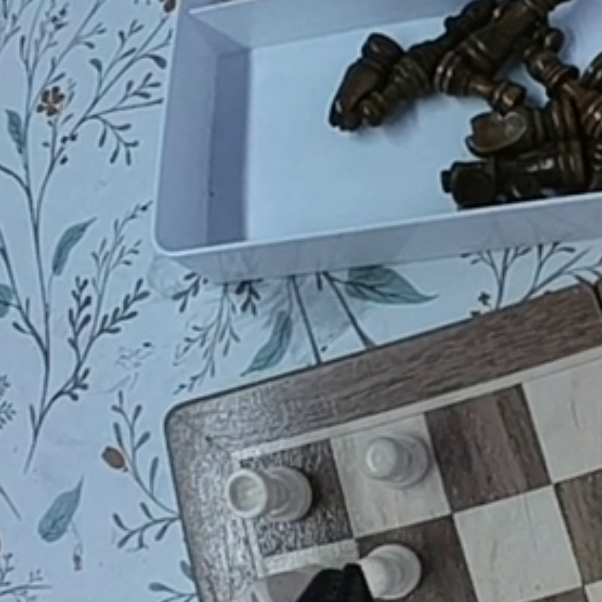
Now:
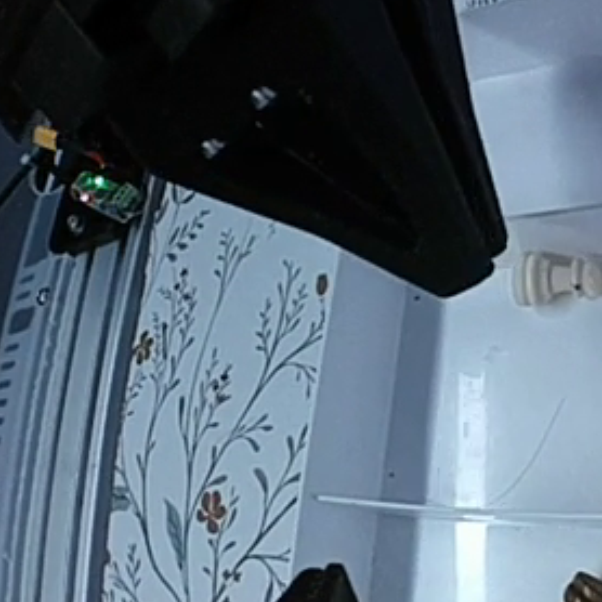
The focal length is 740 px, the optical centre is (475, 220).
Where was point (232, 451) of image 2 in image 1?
[70, 55]
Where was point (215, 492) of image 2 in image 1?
[54, 87]
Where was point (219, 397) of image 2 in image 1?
[58, 25]
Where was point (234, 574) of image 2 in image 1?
[75, 138]
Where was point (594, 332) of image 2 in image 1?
out of view
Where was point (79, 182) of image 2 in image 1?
out of view
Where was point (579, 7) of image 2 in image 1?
out of view
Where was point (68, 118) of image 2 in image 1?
moved
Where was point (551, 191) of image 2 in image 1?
out of view
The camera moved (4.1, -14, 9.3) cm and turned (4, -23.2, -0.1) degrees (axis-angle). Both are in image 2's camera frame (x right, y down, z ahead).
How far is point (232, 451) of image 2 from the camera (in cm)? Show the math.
Same point in image 1: (70, 55)
Lens distortion: too large to triangulate
Depth by eye ≈ 25.9 cm
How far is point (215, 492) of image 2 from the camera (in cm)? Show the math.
Same point in image 1: (54, 87)
Lens distortion: too large to triangulate
Depth by eye ≈ 25.4 cm
